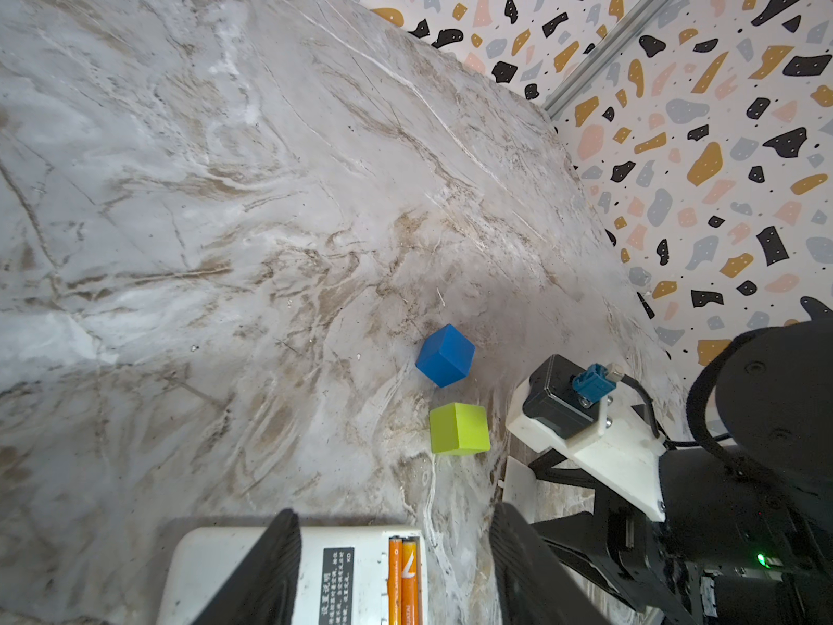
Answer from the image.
> If pixel rows were numbered from the bottom of the photo upward, which of the blue cube at pixel (445, 354) or the remote control at pixel (363, 539) would sit on a higher-numbered row?
the blue cube
> Sorting by position in the frame with the lowest in the image listed first, which of the remote control at pixel (363, 539) or the blue cube at pixel (445, 354) comes first?
the remote control
